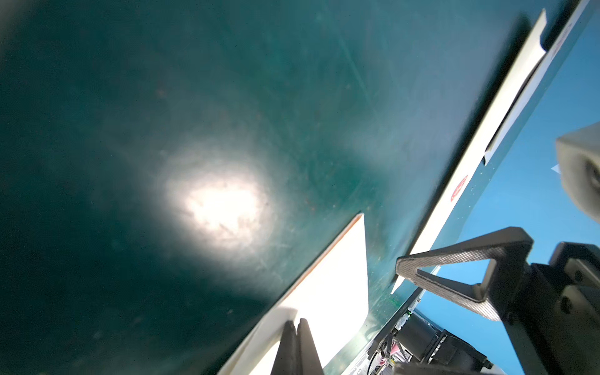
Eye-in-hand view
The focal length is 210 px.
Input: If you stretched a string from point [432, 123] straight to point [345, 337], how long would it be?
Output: The distance separating point [432, 123] and point [345, 337] is roughly 0.168 m.
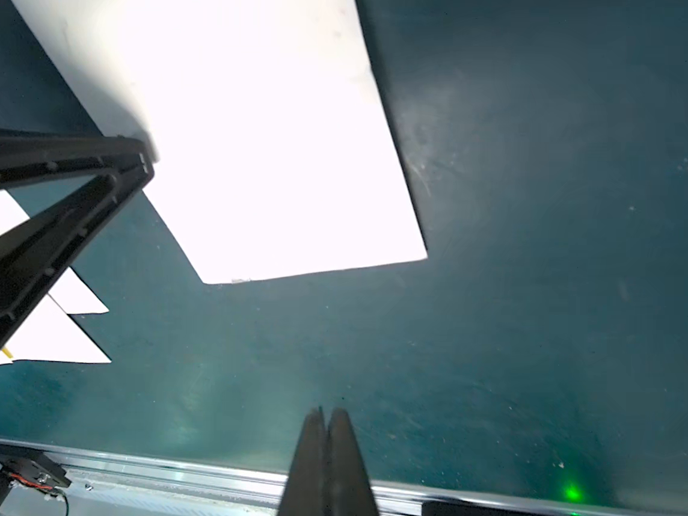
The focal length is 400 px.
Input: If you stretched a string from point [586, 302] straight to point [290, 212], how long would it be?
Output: The distance separating point [586, 302] and point [290, 212] is roughly 0.116 m.
